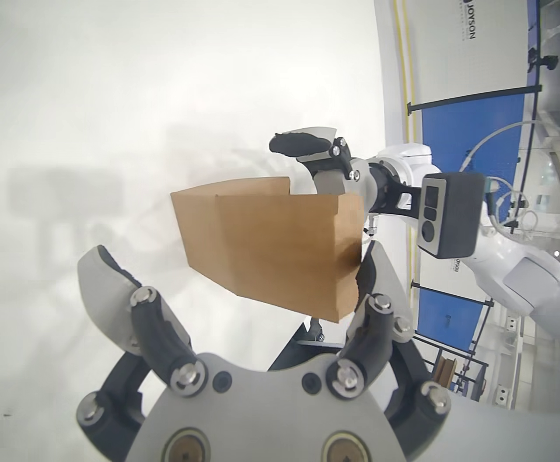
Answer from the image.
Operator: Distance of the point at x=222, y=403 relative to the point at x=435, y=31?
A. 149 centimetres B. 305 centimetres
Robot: B. 305 centimetres
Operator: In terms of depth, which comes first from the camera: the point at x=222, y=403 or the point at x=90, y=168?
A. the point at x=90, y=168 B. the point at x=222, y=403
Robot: B. the point at x=222, y=403
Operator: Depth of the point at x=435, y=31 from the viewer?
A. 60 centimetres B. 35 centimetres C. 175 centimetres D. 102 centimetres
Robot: C. 175 centimetres
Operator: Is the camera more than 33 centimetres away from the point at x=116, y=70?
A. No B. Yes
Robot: A. No
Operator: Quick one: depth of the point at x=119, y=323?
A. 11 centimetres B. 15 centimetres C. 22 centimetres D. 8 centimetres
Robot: D. 8 centimetres
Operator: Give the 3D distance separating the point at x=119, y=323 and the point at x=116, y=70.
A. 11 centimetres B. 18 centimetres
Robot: B. 18 centimetres
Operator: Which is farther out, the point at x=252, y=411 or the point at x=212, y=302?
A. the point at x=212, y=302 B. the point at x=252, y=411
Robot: A. the point at x=212, y=302
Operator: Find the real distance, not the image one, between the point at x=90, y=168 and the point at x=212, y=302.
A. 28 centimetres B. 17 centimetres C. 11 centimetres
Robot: B. 17 centimetres
